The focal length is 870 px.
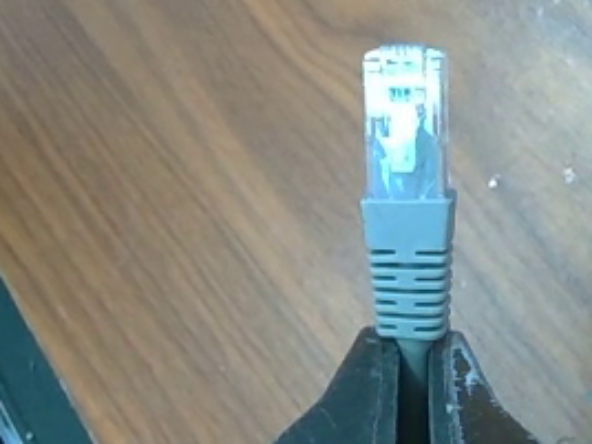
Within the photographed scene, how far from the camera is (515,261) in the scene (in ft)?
0.778

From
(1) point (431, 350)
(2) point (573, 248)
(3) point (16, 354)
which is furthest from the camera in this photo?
(3) point (16, 354)

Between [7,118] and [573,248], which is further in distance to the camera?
[7,118]

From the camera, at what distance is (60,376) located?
0.309 m

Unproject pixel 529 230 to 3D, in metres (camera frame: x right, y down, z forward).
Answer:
(0.065, 0.002, 0.237)

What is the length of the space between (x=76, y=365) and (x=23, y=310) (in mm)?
32

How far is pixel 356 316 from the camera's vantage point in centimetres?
25.8

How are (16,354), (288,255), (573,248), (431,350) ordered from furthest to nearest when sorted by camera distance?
1. (16,354)
2. (288,255)
3. (573,248)
4. (431,350)

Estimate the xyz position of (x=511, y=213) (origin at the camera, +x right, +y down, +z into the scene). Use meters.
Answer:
(0.061, -0.003, 0.240)

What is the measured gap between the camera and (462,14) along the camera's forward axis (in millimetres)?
259

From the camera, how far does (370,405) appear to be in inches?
4.26

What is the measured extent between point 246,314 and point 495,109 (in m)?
0.100

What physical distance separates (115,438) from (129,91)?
11.9 cm

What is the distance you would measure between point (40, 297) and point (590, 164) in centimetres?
19.5

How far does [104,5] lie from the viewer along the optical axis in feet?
1.087

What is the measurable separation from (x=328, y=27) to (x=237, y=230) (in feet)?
0.234

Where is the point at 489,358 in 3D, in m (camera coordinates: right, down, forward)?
(0.054, 0.038, 0.236)

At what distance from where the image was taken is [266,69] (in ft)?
0.954

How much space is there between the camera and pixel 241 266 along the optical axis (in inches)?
11.07

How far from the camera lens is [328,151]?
0.274m

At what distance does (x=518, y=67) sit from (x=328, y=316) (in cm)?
9.3

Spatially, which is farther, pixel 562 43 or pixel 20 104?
pixel 20 104

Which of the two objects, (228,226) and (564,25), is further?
(228,226)
